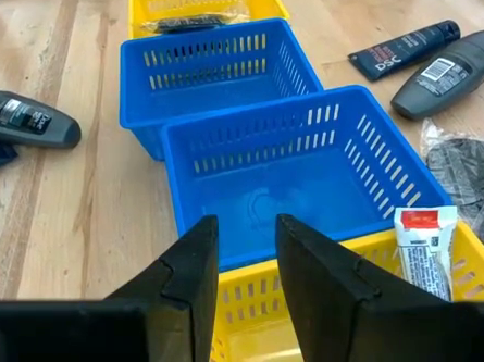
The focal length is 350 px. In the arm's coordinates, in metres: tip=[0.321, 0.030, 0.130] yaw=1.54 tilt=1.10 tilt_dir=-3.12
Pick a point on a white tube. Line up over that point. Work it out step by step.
White tube: at (425, 247)
Where the gripper would land: (252, 345)
Error right in the image ≈ 0.089 m
Error up in the image ≈ 0.028 m
Image right, in the arm's axes = (cos(yaw), sin(yaw)) = (cos(1.54), sin(1.54)) = (0.031, 1.000)
Image up, in the arm's axes = (-sin(yaw), cos(yaw)) = (-1.000, 0.031)
Move = error right · image right + error up · image up = 0.089 · (0.031, 1.000) + 0.028 · (-1.000, 0.031) = (-0.025, 0.090) m
Goal = tip + move = (0.321, 0.030) + (-0.025, 0.090) = (0.296, 0.120) m
Distance to move = √((-0.025)² + 0.090²) = 0.093 m
Lined up to begin with (within 0.02 m)? 0.093 ≥ 0.02, so no
